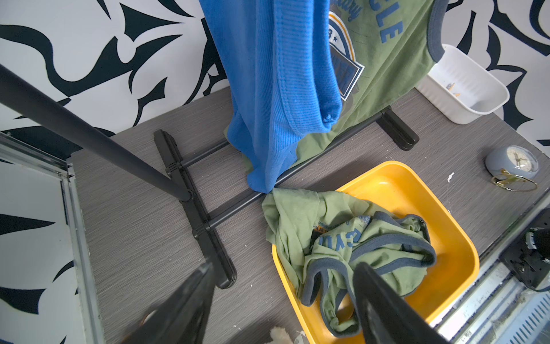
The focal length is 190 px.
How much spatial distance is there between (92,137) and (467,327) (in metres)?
0.674

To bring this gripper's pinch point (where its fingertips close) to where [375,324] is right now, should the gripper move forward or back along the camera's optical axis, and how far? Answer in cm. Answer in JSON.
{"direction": "back", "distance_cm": 2.6}

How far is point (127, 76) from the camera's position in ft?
1.475

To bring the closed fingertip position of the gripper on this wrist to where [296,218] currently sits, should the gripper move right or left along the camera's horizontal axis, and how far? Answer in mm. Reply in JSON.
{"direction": "right", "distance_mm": 31}

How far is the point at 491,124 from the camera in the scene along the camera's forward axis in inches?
22.62

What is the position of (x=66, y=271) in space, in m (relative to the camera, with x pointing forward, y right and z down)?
(0.420, -0.467, 0.216)

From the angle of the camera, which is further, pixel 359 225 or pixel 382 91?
pixel 359 225

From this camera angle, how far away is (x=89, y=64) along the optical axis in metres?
0.396

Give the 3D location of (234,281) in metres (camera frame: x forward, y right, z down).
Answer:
(0.387, -0.093, 0.218)

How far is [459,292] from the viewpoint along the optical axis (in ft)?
1.108

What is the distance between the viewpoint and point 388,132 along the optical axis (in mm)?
545

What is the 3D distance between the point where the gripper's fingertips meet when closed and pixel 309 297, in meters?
0.314

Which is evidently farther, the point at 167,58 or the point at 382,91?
the point at 167,58

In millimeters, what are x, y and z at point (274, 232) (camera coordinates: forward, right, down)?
(362, -11, 117)

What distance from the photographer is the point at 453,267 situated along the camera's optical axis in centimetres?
38.6

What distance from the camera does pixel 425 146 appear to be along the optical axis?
0.539m

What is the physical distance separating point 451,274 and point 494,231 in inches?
7.59

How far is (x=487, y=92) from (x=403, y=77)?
1.678ft

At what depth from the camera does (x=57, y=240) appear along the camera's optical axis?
0.437 metres

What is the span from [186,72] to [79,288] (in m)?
0.523

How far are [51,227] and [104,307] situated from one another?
0.741 feet

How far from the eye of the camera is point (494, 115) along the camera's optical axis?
1.933ft

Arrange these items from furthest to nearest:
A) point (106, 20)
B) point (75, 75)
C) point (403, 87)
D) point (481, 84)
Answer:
point (481, 84) > point (75, 75) > point (106, 20) > point (403, 87)

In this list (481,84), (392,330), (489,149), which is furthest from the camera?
(481,84)

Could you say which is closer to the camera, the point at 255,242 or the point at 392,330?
the point at 392,330

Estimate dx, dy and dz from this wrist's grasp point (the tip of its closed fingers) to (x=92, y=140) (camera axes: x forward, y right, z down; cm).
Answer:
(10.5, -19.7, -7.5)

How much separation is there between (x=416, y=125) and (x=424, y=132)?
0.026m
